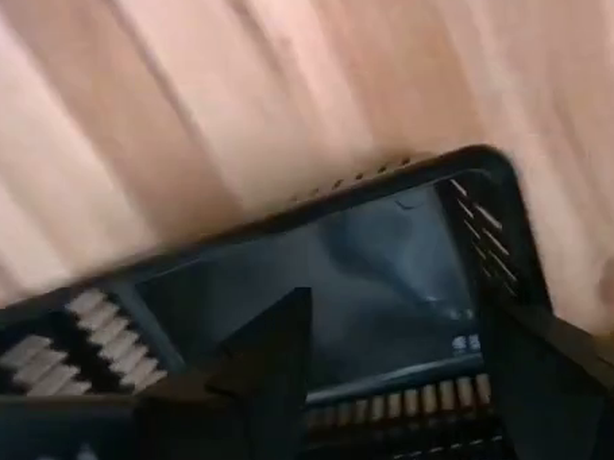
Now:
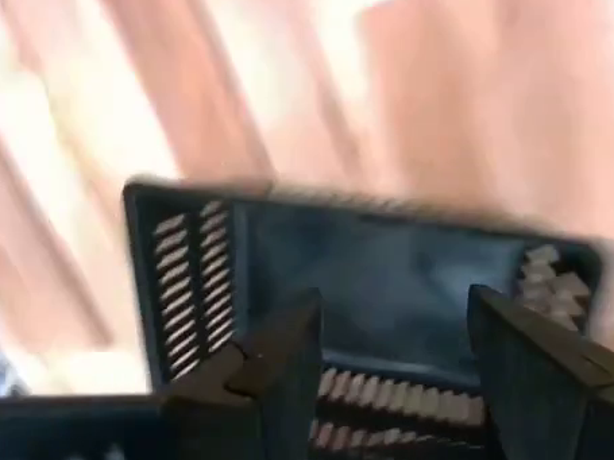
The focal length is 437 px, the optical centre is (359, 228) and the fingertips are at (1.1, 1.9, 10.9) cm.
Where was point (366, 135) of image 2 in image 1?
[289, 43]
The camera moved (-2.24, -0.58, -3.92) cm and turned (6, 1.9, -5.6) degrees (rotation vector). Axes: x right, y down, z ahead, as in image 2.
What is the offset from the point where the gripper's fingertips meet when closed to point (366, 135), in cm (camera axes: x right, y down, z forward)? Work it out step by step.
In image 1: (289, 43)
Lens distortion: small
With the camera's turn undone = (289, 43) rotated by (-6, -1.9, 5.6) degrees = (293, 88)
Disparity in x = 293 - 366 = -73 px
Pixels from centre = 293 - 359 = -66 px
Depth = (focal length * move right - pixels from centre * move ahead) / disparity = (437 * (-2.24) - (-66) * (-3.92)) / (-73) = (-978.88 - 258.72) / (-73) = -1237.6 / (-73) = 17.0 cm
Right of the camera = (x - centre x) * depth / focal length = (366 - 359) * 17.0 / 437 = 0.3 cm
Down from the camera = (y - centre y) * depth / focal length = (135 - 228) * 17.0 / 437 = -3.6 cm
From the fingertips = (right, down, depth) - fingertips = (0.3, -3.6, 17.0) - (1.1, 1.9, 10.9) = (-0.8, -5.5, 6.1) cm
If I closed now, would that point be between the fingertips? no
